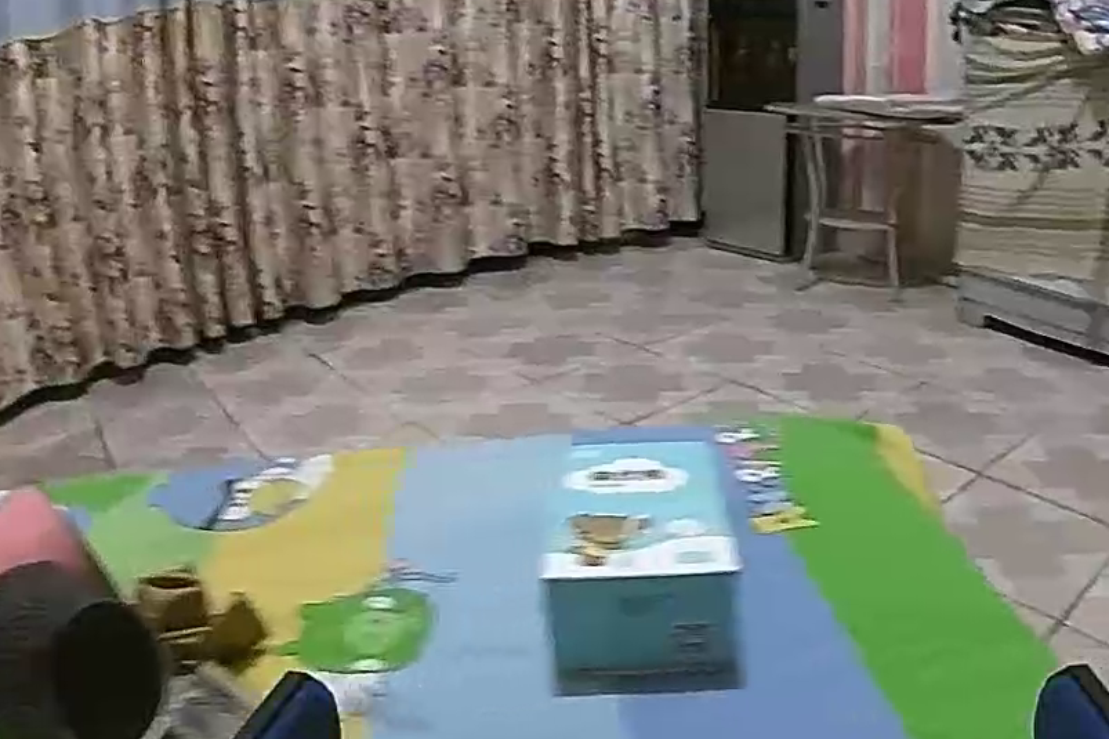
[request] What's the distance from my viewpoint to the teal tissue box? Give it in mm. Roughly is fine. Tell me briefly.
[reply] I'd estimate 313 mm.
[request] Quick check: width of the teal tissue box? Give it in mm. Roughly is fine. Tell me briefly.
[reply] Somewhere near 71 mm.
